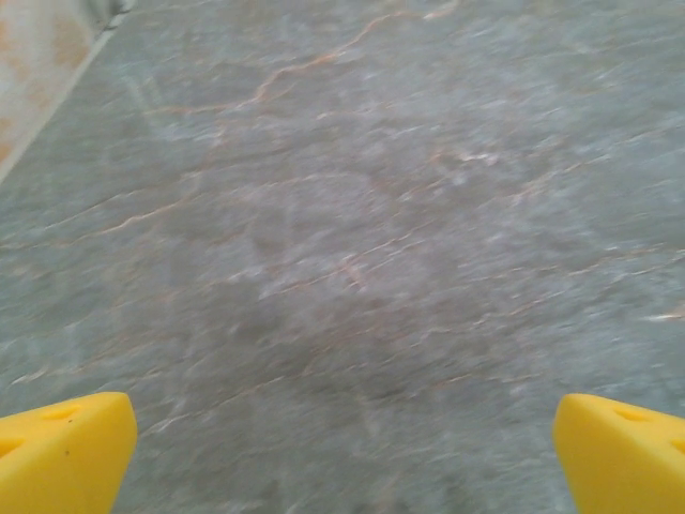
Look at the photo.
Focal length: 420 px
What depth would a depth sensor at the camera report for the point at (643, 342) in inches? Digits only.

7.1

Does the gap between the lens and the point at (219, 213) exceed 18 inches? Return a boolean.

false

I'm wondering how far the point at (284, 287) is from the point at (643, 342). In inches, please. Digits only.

6.4

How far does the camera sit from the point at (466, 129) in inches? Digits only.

10.3

